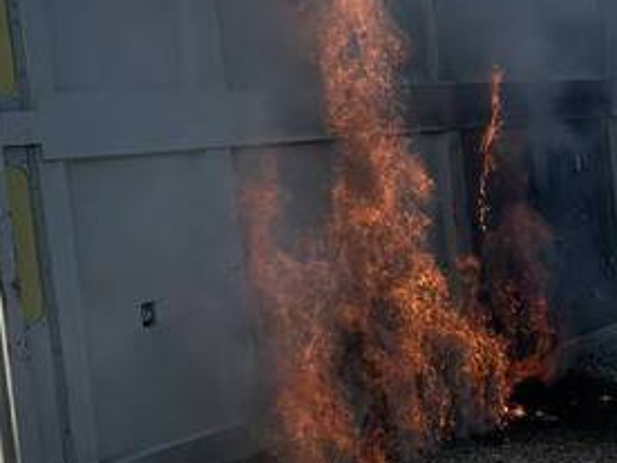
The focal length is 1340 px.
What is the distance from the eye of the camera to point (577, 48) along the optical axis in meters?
7.88

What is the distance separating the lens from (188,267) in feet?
16.3

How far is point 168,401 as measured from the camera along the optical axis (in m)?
4.88

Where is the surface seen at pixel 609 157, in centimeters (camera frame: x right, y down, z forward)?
(181, -45, 822)

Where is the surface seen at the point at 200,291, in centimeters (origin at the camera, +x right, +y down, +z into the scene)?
(-41, 23, 502)

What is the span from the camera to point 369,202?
5863mm

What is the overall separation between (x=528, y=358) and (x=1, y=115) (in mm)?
3794

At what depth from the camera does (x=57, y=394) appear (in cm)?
437

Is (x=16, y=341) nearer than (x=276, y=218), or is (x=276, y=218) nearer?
(x=16, y=341)

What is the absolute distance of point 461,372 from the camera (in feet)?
20.8

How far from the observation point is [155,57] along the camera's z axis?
15.9ft

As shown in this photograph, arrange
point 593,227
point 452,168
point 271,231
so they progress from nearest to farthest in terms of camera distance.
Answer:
point 271,231, point 452,168, point 593,227

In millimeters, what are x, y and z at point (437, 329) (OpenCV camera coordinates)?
(577, 442, 6124)

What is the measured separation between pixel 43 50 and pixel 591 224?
14.4ft

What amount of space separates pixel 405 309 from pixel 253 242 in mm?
956

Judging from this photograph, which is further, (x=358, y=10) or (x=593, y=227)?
(x=593, y=227)

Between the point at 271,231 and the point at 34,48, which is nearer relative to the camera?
the point at 34,48

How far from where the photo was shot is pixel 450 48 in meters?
6.59

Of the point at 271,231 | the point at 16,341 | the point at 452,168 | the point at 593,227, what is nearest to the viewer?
the point at 16,341

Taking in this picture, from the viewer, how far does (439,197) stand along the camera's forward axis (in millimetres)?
6390

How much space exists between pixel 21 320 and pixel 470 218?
2.99 m

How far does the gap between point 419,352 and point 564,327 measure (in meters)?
1.79

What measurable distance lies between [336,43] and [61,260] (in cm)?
191
